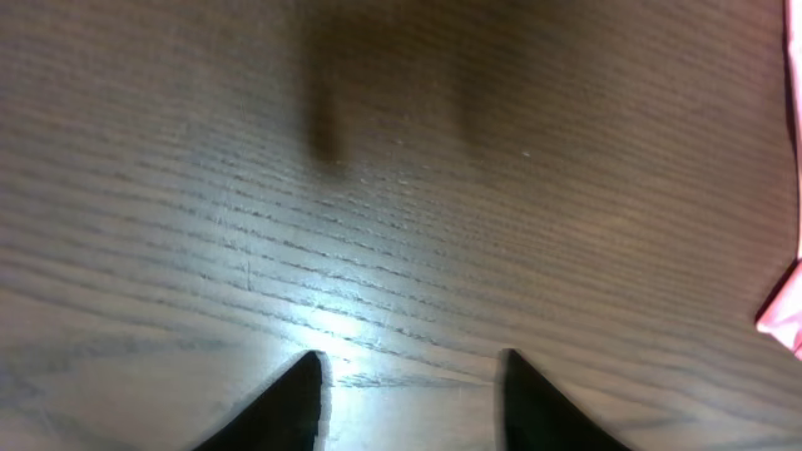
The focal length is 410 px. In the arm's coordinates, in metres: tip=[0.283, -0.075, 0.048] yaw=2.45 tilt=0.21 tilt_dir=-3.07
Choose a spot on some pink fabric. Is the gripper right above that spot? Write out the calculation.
Pink fabric: pixel (781, 320)
Spot straight below the gripper: (377, 267)
Gap right in the picture ≈ 0.186 m
Gap up in the picture ≈ -0.035 m
Picture right, in the arm's axes = (cos(yaw), sin(yaw)) = (cos(2.45), sin(2.45)) = (-0.770, 0.638)
Picture up, in the arm's axes = (-sin(yaw), cos(yaw)) = (-0.638, -0.770)
Move = gap right × picture right + gap up × picture up = 0.186 × (-0.770, 0.638) + (-0.035) × (-0.638, -0.770) = (-0.121, 0.146) m
Goal = tip + move = (0.283, -0.075) + (-0.121, 0.146) = (0.162, 0.071) m
Length of the move = √((-0.121)² + 0.146²) = 0.190 m
Lined up (within 0.02 m)? 0.190 ≥ 0.02, so no
